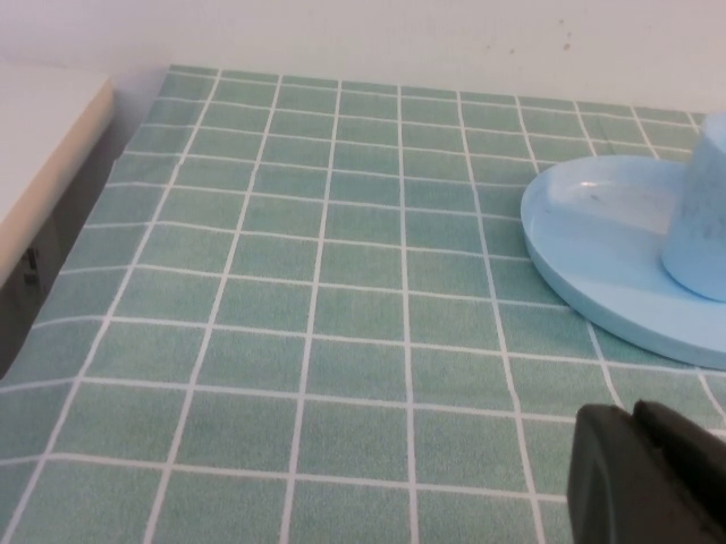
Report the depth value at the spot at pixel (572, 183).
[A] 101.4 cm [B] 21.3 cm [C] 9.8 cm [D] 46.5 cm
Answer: [D]
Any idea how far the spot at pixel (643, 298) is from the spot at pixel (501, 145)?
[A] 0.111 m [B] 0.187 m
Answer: [B]
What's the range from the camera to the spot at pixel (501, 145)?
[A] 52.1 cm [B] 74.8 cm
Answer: [A]
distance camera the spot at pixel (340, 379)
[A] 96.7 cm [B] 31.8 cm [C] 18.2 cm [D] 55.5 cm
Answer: [B]
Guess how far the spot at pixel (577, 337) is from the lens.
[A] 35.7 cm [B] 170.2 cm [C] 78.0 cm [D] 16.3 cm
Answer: [A]
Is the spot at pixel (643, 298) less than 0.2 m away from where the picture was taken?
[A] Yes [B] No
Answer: [B]
